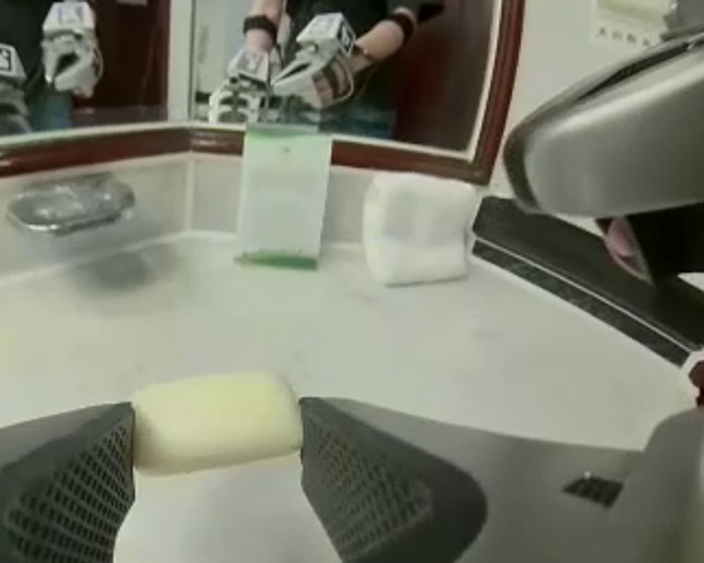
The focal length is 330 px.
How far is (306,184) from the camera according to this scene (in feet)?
1.093

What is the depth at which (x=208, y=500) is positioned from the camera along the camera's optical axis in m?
0.146

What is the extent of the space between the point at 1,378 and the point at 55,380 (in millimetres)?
41

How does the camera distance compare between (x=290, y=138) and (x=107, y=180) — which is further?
(x=290, y=138)

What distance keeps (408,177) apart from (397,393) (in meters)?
0.232

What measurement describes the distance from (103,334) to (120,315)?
0.027m

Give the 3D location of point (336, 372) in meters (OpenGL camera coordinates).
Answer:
(-0.009, -0.068, -0.253)

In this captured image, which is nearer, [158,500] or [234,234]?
[158,500]

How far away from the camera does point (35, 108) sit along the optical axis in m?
0.468

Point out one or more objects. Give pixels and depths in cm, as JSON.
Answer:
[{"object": "soap dish", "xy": [68, 204], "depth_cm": 19.1}]

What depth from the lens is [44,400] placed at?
0.461ft

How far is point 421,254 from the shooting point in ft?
1.303

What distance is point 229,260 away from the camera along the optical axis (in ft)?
1.110

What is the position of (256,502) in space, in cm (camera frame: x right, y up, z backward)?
(-4.1, -11.8, -15.5)

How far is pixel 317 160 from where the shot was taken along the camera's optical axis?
33.0 cm

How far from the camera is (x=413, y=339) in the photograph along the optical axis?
0.311 meters

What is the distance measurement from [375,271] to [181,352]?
23.1 cm

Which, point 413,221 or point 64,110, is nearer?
point 413,221
